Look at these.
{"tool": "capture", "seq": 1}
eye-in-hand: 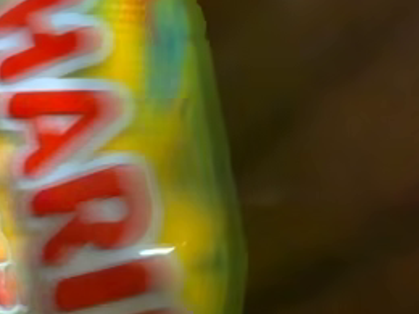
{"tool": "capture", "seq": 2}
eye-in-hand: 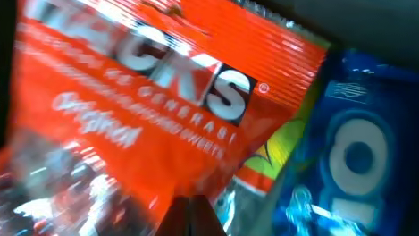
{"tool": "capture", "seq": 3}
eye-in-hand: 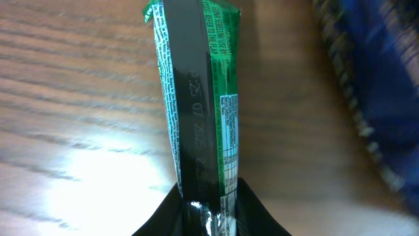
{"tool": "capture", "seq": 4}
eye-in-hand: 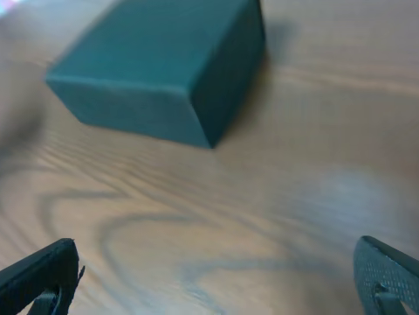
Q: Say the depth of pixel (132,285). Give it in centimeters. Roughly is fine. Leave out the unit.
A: 23
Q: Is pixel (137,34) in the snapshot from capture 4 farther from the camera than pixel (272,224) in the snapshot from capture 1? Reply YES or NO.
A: YES
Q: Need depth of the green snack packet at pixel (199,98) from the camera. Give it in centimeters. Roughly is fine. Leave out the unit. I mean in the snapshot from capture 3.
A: 7
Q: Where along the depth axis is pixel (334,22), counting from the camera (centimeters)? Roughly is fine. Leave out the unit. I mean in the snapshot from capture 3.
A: 8
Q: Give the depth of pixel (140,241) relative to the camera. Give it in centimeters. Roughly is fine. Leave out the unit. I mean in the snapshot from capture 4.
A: 25
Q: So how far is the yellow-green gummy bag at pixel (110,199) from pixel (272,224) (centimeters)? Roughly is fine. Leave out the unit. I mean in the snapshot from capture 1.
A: 3
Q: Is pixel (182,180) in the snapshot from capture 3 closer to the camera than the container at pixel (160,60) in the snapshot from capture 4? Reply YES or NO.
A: YES
